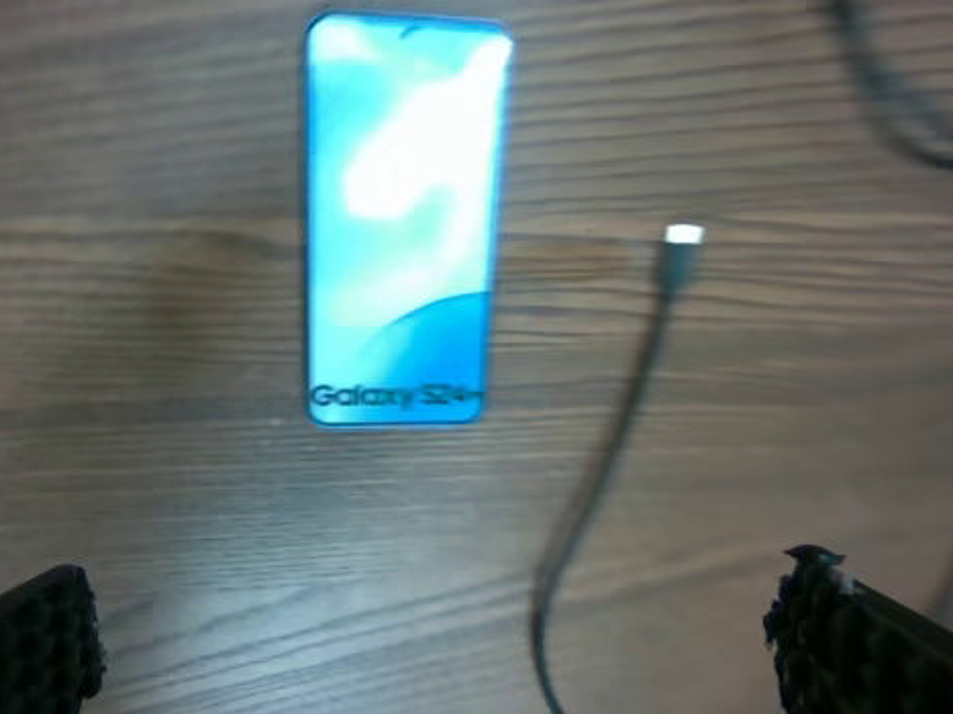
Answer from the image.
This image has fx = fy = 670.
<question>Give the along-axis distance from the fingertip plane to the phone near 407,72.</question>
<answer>Around 0.197 meters forward.</answer>
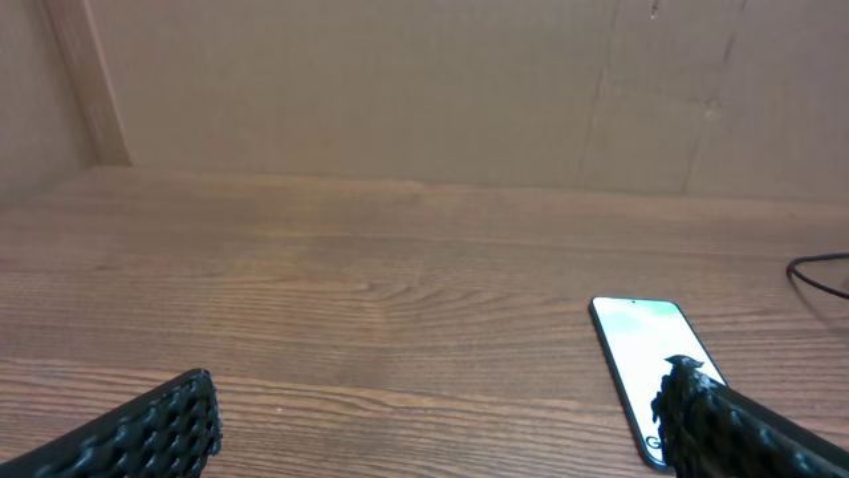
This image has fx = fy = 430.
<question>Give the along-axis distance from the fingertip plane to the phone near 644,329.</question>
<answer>Around 0.211 meters forward.</answer>
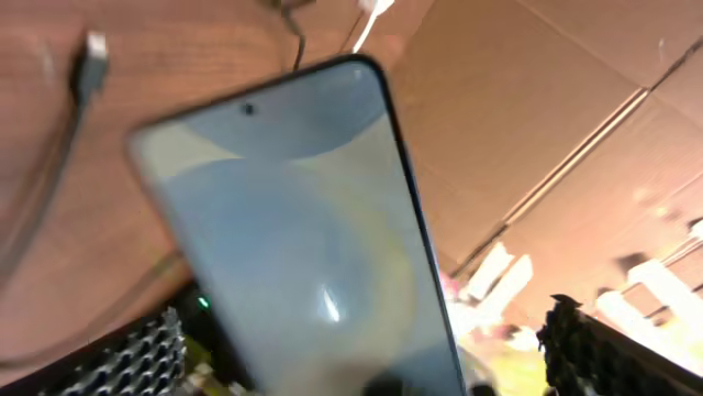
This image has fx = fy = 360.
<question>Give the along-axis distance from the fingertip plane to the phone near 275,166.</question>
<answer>Around 0.025 meters forward.</answer>
